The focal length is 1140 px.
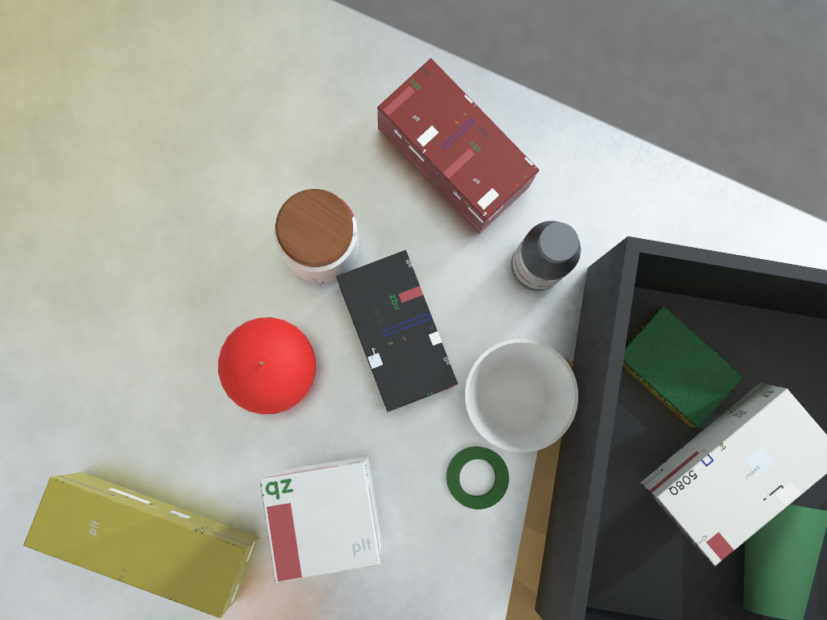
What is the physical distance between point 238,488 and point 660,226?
0.435m

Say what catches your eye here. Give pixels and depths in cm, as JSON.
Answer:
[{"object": "box", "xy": [396, 330], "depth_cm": 92.3}]

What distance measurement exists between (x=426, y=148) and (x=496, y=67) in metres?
0.803

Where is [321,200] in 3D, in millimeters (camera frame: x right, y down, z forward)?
(-73, -87, 908)

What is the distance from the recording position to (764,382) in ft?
3.277

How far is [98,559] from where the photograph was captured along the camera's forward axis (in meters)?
0.884

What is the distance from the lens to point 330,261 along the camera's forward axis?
0.905 meters

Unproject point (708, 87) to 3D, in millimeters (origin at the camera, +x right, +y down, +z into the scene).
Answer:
(370, -279, 1434)

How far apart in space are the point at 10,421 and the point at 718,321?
0.621m

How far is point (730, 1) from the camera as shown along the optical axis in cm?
119.5

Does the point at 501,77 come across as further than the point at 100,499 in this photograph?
Yes

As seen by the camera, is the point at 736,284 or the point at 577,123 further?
the point at 577,123

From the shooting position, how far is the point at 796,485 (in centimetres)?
86.7

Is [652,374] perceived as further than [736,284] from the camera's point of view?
Yes

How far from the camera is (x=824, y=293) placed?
2.884 ft

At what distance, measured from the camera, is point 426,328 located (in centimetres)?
92.4

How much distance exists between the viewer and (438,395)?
995mm

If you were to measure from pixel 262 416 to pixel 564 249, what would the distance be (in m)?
0.304
